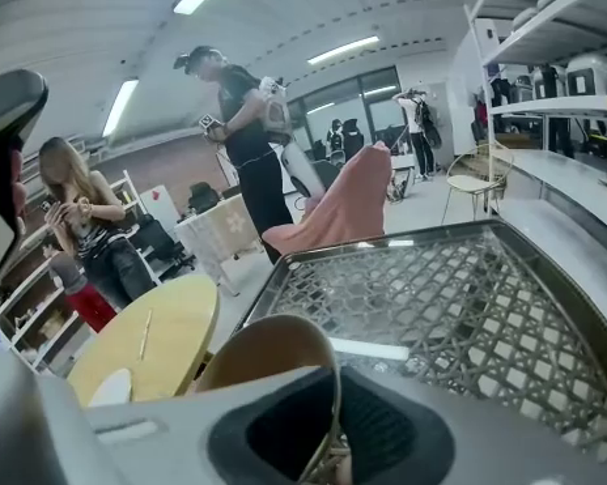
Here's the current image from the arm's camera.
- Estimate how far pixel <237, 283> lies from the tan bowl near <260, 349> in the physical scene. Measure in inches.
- 80.5 inches
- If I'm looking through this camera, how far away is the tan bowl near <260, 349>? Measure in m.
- 0.138 meters
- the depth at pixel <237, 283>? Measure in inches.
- 80.4 inches
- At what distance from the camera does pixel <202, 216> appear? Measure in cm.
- 156.4 centimeters
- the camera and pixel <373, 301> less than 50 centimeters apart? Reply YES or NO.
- YES
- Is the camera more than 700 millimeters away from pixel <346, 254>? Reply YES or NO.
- NO
